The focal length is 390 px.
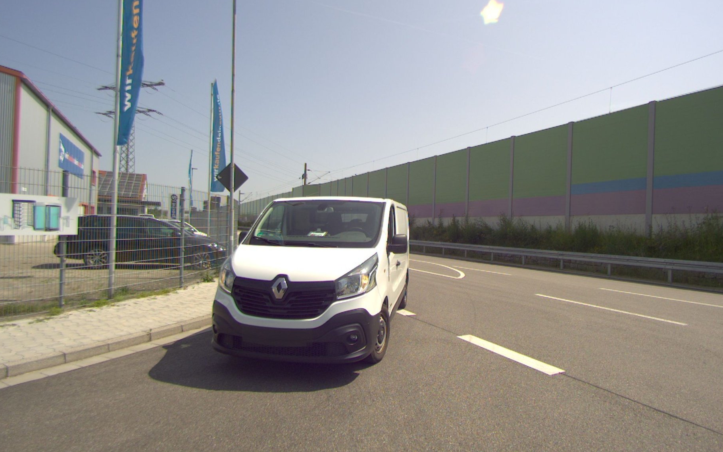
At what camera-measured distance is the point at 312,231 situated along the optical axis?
617 centimetres

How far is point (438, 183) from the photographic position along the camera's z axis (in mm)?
29168

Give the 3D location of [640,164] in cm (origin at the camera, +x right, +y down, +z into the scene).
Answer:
(1199, -255, 1659)

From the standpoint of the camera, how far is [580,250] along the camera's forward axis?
15.6 metres

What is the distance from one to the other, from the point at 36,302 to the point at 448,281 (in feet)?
28.3

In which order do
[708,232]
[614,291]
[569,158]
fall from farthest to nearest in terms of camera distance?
1. [569,158]
2. [708,232]
3. [614,291]

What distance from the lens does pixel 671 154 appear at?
614 inches

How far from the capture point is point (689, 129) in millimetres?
15060

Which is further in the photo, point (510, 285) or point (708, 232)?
point (708, 232)

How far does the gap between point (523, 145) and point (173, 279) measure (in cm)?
1966

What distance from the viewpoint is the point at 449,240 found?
22.9m

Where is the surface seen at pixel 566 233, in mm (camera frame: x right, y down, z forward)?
(9884, 331, 18639)

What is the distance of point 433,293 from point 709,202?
42.2ft

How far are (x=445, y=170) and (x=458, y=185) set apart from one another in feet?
5.97

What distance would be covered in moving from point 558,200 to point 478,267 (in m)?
8.73

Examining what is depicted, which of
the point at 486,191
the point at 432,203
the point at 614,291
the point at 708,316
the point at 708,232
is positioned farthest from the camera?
the point at 432,203

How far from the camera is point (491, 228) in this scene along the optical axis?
75.8ft

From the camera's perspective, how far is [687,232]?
14863 millimetres

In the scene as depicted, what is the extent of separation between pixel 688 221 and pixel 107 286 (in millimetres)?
18937

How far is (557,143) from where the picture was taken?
20212mm

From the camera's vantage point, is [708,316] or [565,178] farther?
[565,178]

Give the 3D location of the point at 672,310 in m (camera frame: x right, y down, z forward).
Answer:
(5.80, 1.51, 7.21)

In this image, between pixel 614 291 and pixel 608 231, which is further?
pixel 608 231
